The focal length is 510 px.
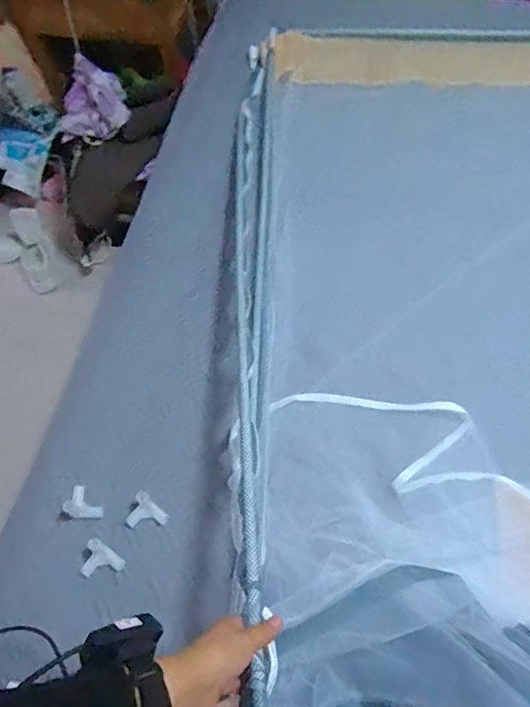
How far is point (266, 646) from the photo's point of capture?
51.7cm

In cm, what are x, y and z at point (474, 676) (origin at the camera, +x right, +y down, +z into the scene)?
(25.9, 40.0, 60.5)

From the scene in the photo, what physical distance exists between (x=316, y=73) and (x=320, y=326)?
2.659ft

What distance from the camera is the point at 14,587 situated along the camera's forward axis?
768mm

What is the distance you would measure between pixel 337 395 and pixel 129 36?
4.408ft

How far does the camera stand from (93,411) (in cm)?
94.8

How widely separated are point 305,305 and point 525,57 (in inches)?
43.86

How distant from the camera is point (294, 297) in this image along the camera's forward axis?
1.071 m

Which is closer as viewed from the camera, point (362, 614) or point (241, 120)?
point (362, 614)

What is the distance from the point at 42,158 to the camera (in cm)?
186.4

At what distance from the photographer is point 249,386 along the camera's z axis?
94.0cm

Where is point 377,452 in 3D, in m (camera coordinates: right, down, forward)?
(0.197, 0.175, 0.879)

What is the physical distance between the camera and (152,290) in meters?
1.085

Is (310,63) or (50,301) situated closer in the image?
(310,63)

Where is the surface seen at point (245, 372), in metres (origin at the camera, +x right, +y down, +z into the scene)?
(-0.036, 0.038, 0.955)

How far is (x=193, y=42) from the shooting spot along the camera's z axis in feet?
5.421

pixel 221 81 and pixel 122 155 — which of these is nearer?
pixel 221 81

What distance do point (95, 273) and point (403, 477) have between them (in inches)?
51.81

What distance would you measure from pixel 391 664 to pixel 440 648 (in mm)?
68

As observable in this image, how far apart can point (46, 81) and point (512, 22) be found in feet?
4.997

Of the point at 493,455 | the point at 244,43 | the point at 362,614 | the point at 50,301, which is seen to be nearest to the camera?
the point at 362,614

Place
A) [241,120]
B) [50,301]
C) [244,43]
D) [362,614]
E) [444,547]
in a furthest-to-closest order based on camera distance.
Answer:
[50,301] → [244,43] → [241,120] → [444,547] → [362,614]

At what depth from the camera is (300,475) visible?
0.852 m
